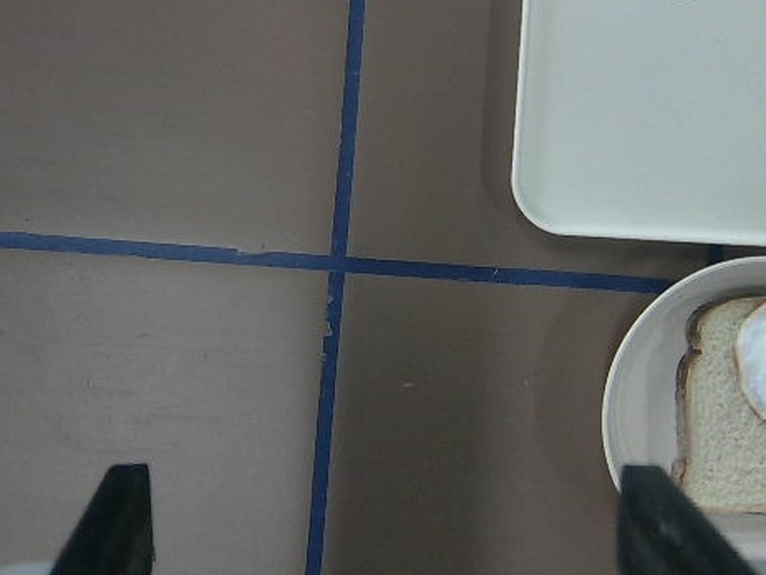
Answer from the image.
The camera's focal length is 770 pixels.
For the fingers to line up with the bread, the hand should shift 247 millimetres to the right.
The bread lies ahead of the gripper tips, along the gripper axis, by 302 millimetres.
In the photo, the plate near (640, 383) is found to the right of the gripper.
The approach-axis offset between the TCP and the plate near (640, 383) is 318 millimetres.
